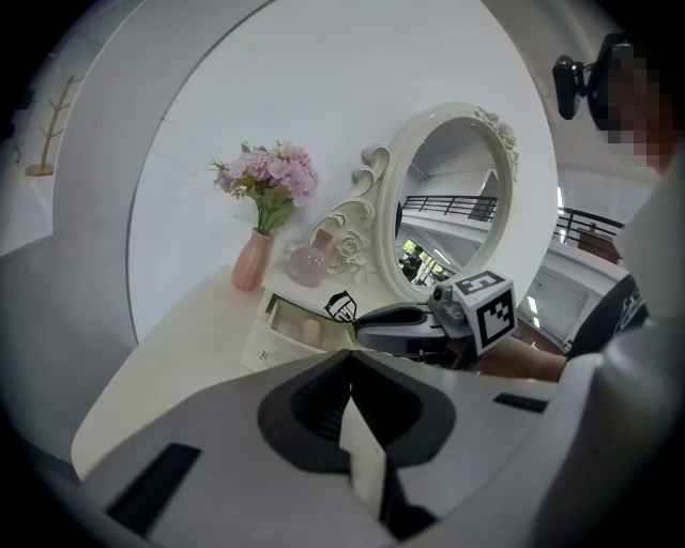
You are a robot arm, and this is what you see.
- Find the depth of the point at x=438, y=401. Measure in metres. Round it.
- 0.05 m
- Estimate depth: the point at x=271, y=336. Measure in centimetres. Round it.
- 18 cm
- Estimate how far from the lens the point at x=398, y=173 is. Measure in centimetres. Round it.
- 31 cm
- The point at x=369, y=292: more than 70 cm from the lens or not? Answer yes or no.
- No
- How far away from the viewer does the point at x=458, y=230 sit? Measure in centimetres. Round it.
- 376 cm
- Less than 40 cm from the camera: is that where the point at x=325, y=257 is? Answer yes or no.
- Yes
